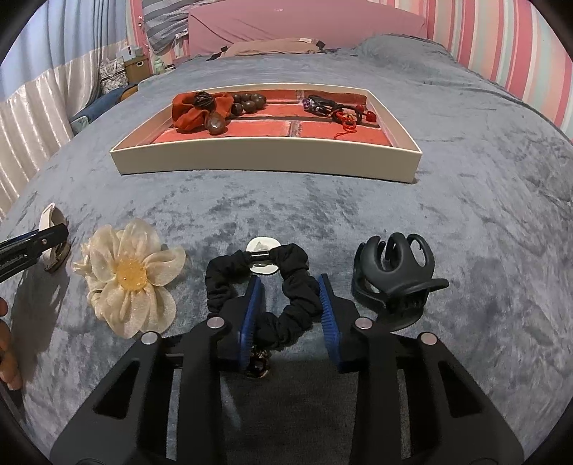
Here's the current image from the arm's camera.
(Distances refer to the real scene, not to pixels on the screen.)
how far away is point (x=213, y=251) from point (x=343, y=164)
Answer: 5.0 in.
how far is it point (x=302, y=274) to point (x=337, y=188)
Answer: 3.6 in.
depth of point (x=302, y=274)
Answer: 4.5 in.
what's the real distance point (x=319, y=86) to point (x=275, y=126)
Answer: 5.8 in.
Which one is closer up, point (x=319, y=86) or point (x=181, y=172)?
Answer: Point (x=181, y=172).
